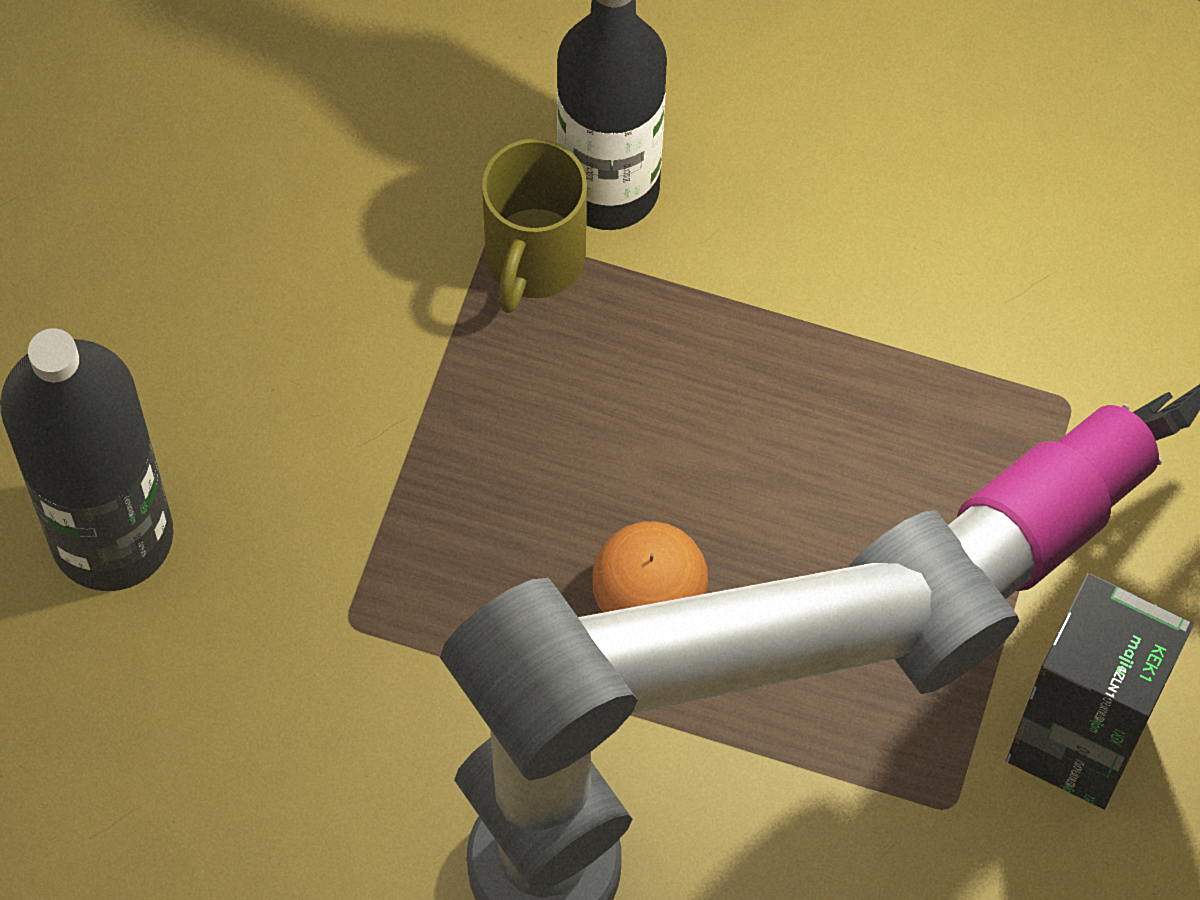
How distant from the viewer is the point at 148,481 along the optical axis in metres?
2.347

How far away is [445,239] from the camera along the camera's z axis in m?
2.567

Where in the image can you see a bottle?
(87, 461)

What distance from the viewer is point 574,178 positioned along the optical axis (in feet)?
8.184

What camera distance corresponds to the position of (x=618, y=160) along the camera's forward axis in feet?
8.106

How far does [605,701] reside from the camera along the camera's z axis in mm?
1977

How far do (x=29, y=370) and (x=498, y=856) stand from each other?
456 mm

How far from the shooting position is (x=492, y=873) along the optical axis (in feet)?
7.690

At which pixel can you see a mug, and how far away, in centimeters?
[534,220], 256.8 centimeters

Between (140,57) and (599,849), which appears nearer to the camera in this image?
(599,849)

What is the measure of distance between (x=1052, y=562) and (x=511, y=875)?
0.414m

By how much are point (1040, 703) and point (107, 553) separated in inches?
25.21

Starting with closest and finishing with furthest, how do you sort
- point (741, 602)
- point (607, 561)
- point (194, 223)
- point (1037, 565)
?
point (741, 602) < point (1037, 565) < point (607, 561) < point (194, 223)

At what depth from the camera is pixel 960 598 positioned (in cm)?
218.3

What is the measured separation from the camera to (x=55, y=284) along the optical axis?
2550 mm

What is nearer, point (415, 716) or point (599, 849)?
point (599, 849)

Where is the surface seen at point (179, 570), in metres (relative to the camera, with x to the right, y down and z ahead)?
(-0.296, 0.085, 2.464)

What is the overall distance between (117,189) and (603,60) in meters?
0.421

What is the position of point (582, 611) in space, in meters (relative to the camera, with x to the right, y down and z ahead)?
(-0.012, 0.113, 2.454)
